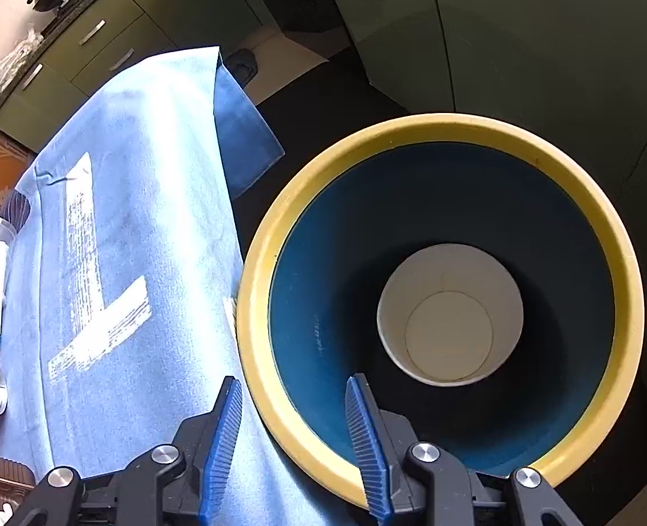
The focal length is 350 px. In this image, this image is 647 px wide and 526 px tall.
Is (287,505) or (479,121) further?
(479,121)

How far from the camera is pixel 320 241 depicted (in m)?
0.258

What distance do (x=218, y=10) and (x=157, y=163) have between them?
163.0cm

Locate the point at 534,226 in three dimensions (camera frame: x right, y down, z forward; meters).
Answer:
(0.149, -0.029, 0.215)

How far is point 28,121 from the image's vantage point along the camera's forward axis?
3.778ft

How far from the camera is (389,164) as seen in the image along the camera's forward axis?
0.240m

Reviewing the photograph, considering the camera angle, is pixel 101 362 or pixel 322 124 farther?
pixel 322 124

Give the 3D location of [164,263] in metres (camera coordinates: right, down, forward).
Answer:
(-0.085, -0.001, 0.177)

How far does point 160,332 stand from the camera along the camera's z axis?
6.40 inches

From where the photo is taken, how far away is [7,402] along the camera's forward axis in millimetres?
207

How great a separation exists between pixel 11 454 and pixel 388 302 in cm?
38.7

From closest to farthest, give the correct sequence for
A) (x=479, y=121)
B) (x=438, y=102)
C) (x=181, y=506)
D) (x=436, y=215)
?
1. (x=181, y=506)
2. (x=479, y=121)
3. (x=436, y=215)
4. (x=438, y=102)

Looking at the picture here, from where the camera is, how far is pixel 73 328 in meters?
0.196

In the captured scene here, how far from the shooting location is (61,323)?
0.204 metres

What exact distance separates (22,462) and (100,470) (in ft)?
0.424

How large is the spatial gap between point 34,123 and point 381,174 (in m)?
1.814

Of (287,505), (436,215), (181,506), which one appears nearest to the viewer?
(181,506)

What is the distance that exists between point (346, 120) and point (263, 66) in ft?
2.115

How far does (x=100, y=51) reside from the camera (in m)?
1.155

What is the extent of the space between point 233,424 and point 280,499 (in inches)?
2.36

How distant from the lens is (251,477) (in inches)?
4.90

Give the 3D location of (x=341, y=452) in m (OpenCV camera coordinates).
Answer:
(0.011, 0.095, 0.160)
